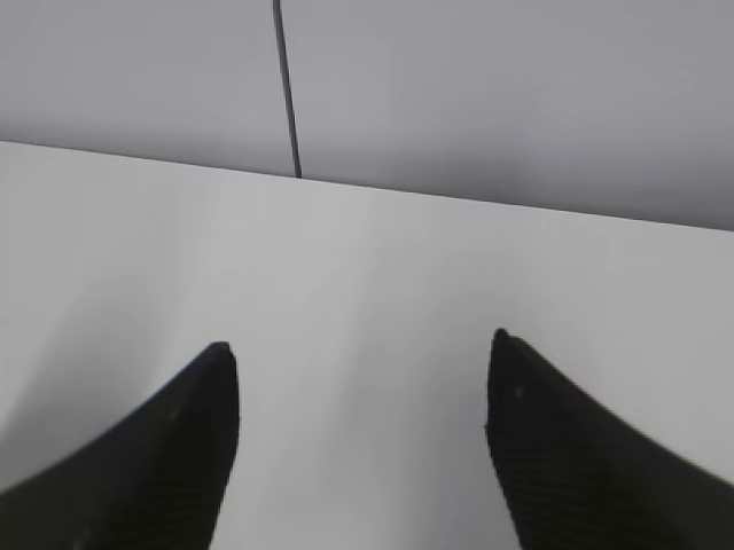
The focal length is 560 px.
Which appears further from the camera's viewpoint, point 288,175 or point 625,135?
point 288,175

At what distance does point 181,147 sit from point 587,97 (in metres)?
0.273

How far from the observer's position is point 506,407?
11.1 cm

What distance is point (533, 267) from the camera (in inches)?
13.66

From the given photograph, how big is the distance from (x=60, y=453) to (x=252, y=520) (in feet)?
0.335

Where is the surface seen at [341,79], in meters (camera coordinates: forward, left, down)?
(0.336, 0.017, -0.104)

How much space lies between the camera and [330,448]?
281mm

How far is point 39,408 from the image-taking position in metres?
0.290

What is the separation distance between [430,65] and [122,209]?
8.44 inches

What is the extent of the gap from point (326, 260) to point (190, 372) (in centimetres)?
24.8

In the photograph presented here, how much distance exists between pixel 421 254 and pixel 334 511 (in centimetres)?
15.5

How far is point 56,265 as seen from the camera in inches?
13.35

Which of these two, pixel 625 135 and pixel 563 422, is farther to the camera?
pixel 625 135

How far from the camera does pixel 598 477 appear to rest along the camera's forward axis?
0.076m

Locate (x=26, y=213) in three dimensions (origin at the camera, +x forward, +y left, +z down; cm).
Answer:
(36.1, 21.8, -2.6)

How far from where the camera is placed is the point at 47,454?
27.7cm

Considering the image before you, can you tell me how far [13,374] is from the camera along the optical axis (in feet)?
0.985

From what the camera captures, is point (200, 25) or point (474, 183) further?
point (474, 183)

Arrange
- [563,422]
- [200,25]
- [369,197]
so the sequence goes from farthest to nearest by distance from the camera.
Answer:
[369,197] → [200,25] → [563,422]

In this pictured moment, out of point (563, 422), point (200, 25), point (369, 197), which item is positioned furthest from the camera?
point (369, 197)

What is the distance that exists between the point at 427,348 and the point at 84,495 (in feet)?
0.841

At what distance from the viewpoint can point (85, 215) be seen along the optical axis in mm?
362

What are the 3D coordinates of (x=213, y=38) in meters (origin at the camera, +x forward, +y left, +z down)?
(0.323, 0.089, -0.123)
